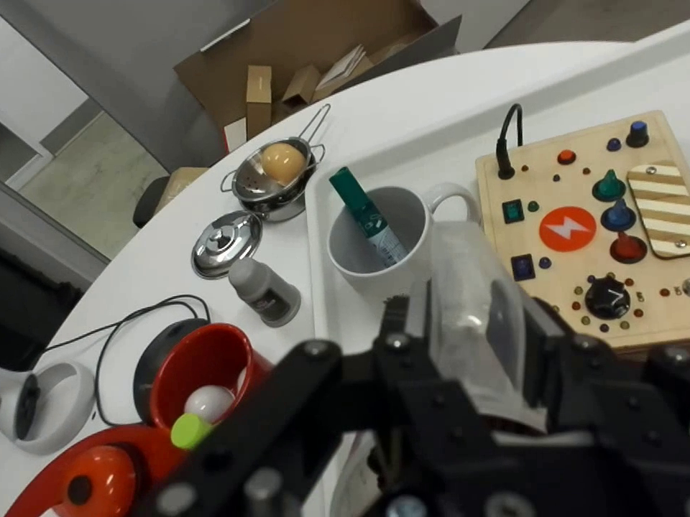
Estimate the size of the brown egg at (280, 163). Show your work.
Physical size ≈ 4.4 cm
Endpoints: (271, 177), (293, 146)
Apparent size = √((293 - 271)² + (177 - 146)²) = 38 px
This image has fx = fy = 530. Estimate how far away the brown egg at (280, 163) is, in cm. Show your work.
Depth = focal length × physical size / apparent size = 530 × 4.4 / 38 = 61.4 cm
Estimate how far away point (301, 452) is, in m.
0.11
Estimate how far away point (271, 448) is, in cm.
9.4
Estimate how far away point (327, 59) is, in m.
1.00
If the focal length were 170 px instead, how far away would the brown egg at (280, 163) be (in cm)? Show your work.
Depth = focal length × physical size / apparent size = 170 × 4.4 / 38 = 19.7 cm
